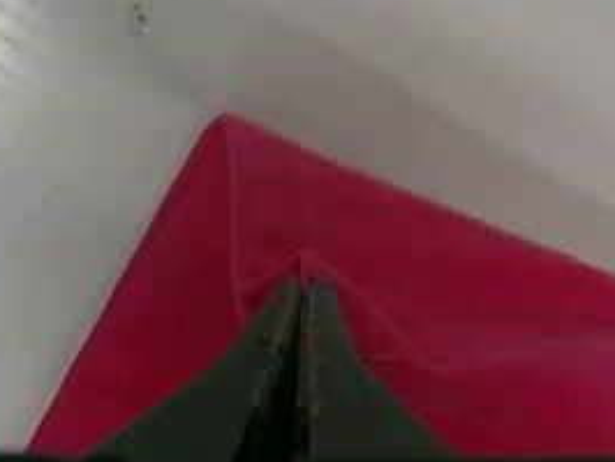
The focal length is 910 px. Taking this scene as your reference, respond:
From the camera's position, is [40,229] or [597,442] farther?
[597,442]

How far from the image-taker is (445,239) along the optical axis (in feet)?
0.781

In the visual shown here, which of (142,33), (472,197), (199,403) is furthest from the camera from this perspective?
(472,197)

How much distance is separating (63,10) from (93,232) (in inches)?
2.06

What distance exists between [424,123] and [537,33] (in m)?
0.039

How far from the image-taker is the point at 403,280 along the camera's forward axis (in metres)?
0.237

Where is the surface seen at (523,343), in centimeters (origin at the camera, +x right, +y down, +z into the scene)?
(5.9, 3.1, 24.9)

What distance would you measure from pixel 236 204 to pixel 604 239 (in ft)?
0.346

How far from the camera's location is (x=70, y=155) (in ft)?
0.705

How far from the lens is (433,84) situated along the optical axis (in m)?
0.231

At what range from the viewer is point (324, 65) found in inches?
8.82

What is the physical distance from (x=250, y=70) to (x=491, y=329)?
95 millimetres

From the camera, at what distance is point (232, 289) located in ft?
0.728

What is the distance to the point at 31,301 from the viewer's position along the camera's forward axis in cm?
22.0

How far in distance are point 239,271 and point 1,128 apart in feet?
0.211

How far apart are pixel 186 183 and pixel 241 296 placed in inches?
1.20

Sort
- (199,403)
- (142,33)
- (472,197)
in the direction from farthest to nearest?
(472,197), (142,33), (199,403)

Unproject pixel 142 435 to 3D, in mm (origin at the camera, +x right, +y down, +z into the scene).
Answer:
(-15, 19, 86)

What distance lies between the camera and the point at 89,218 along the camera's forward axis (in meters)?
0.219

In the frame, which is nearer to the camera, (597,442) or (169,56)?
(169,56)

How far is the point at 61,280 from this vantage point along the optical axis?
221 mm

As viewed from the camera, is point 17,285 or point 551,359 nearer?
point 17,285

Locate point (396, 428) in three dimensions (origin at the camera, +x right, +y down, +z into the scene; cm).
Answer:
(0.8, 1.9, 8.7)
